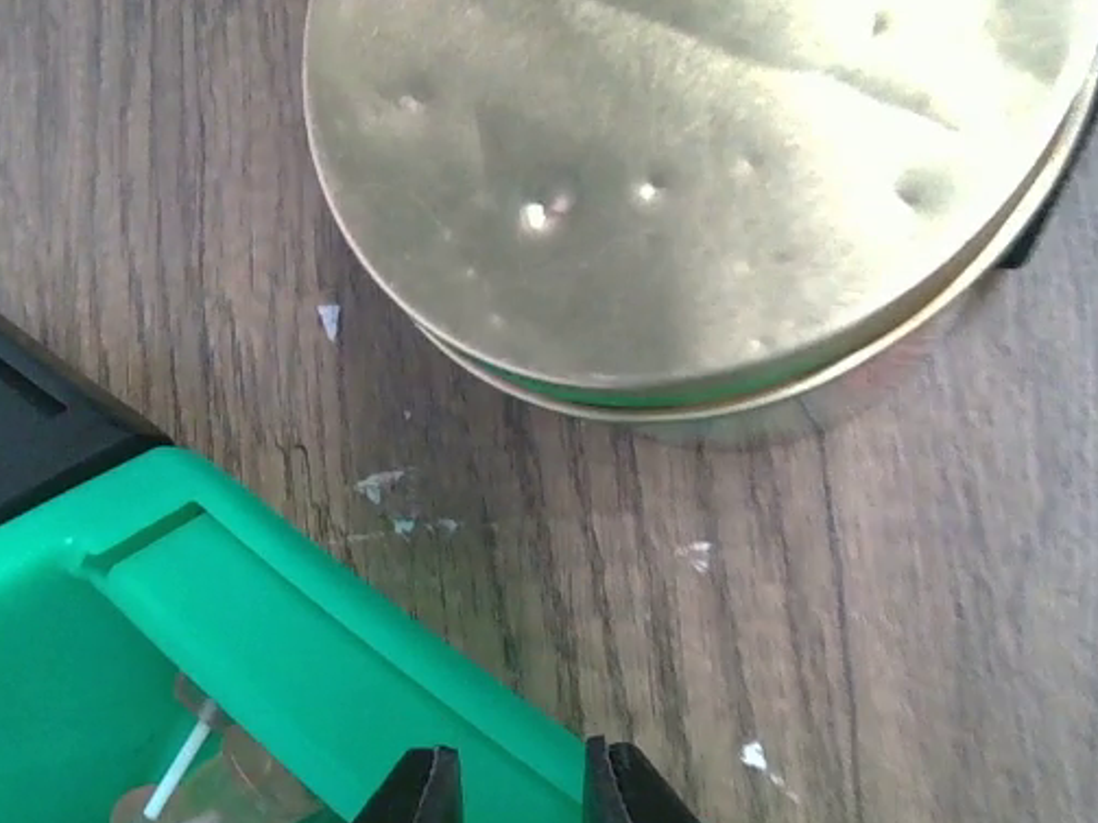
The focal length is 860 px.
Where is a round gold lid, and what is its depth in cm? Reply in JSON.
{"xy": [625, 173], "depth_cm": 8.6}
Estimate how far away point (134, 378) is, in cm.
19.6
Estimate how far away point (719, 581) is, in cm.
14.4
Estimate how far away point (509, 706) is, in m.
0.122
